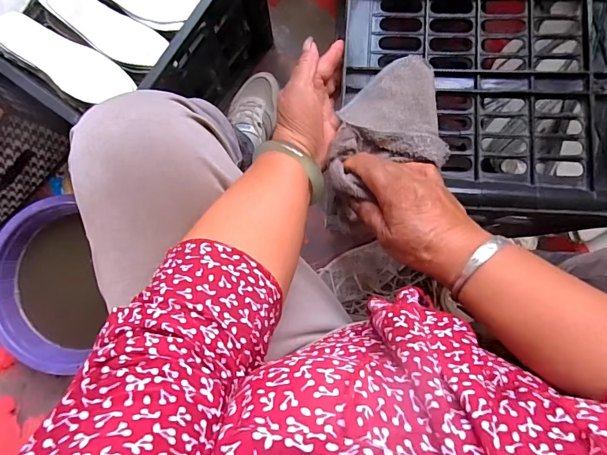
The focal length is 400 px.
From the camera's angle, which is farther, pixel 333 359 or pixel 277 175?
pixel 277 175

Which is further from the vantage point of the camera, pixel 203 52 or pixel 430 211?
pixel 203 52

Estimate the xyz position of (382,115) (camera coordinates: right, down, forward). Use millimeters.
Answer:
(81, -116, 421)

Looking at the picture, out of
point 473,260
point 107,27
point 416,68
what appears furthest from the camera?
point 107,27

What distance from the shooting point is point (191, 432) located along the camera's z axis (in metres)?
0.192

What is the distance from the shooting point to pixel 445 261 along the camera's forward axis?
0.329 m

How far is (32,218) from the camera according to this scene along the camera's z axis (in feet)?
2.243

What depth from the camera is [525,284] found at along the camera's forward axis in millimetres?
300

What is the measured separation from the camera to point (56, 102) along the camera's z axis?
497mm

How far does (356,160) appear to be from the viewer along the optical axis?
37.1 centimetres

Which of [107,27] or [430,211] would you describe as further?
[107,27]

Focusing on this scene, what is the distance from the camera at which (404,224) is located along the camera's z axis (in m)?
0.338

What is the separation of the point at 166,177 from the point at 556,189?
371 millimetres

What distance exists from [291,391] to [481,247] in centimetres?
19.8

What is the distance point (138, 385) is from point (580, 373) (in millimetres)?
272

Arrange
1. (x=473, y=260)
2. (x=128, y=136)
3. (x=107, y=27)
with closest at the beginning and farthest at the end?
1. (x=128, y=136)
2. (x=473, y=260)
3. (x=107, y=27)

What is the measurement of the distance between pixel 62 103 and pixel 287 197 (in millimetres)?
376

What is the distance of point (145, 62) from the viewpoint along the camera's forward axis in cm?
52.1

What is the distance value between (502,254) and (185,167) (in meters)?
0.253

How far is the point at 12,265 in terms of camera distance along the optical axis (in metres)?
0.684

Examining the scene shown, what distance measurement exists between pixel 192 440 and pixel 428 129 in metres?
0.349

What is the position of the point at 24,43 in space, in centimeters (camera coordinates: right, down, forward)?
(-38.1, -25.2, 51.5)

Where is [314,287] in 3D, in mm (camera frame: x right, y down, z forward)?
(11, 62, 432)
